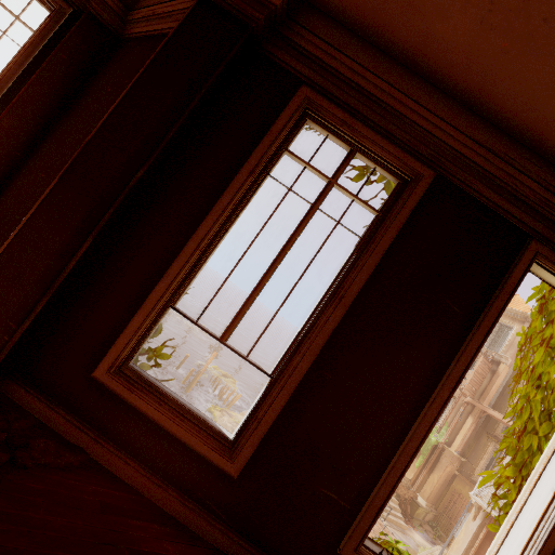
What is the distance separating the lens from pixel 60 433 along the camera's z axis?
252 centimetres

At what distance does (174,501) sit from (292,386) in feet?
3.86

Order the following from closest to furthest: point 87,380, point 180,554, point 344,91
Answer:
point 180,554 < point 87,380 < point 344,91

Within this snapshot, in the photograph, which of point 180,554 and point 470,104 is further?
point 470,104

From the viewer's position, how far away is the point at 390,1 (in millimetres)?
2352

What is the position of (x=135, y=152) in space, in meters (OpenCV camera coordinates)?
(-1.05, -0.93, 2.47)

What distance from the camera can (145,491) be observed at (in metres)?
2.55

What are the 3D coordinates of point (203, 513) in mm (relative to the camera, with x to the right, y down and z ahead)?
(-545, 1713, 2596)

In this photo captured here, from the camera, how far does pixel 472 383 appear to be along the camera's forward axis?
91.6 feet

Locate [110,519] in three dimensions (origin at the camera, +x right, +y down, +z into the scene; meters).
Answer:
(-1.04, 1.49, 2.18)

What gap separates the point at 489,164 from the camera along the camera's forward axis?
9.15 feet

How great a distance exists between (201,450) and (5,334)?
161 cm

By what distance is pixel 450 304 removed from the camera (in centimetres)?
283

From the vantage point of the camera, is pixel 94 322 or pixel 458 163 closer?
pixel 94 322

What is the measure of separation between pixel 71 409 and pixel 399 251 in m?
2.80

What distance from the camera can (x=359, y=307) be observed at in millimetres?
2775

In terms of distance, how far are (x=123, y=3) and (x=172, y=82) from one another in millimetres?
2614

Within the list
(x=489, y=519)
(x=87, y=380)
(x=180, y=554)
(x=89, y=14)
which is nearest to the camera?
(x=180, y=554)

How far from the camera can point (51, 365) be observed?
258 centimetres

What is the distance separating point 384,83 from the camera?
2744mm

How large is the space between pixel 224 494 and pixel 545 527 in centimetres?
241

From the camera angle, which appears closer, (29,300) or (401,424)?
(29,300)

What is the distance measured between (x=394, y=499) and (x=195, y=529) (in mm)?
27569
